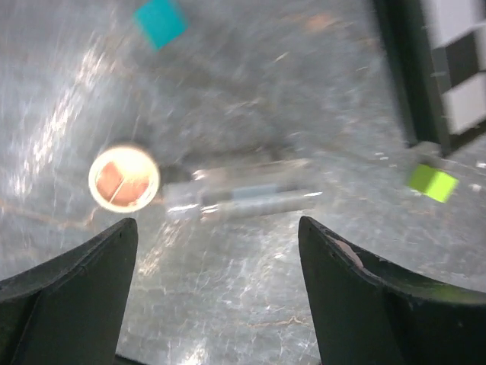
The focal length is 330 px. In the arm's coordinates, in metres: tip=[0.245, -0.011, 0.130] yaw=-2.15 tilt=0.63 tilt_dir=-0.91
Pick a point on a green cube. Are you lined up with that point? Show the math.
Green cube: at (432, 182)
Spot straight below the gripper: (183, 164)
Gap right in the picture: about 0.219 m
Gap up in the picture: about -0.023 m
Picture right, in the arm's axes = (cos(yaw), sin(yaw)) = (cos(-2.15), sin(-2.15)) = (-0.547, -0.837)
Picture up, in the arm's axes = (-sin(yaw), cos(yaw)) = (0.837, -0.547)
Move = gap right * picture right + gap up * picture up = 0.219 * (-0.547, -0.837) + (-0.023) * (0.837, -0.547) = (-0.139, -0.171) m
Goal = tip + move = (0.245, -0.011) + (-0.139, -0.171) = (0.106, -0.182) m
Length of the move = sqrt((-0.139)^2 + (-0.171)^2) = 0.220 m
Lined up (within 0.02 m)? 0.220 >= 0.02, so no
